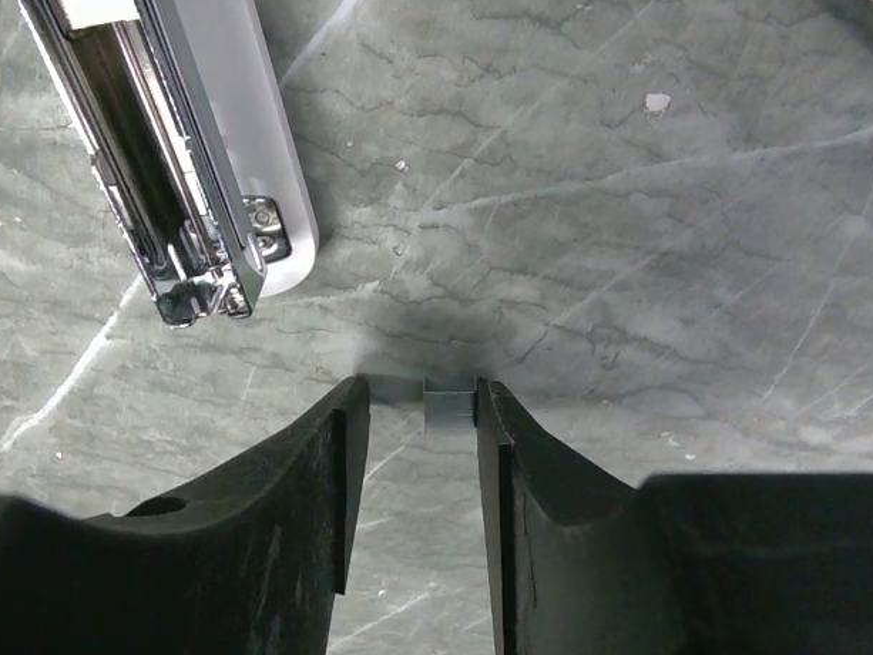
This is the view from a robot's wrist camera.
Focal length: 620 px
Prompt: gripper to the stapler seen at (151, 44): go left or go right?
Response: Easy: left.

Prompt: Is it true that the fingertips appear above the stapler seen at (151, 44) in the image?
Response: No.

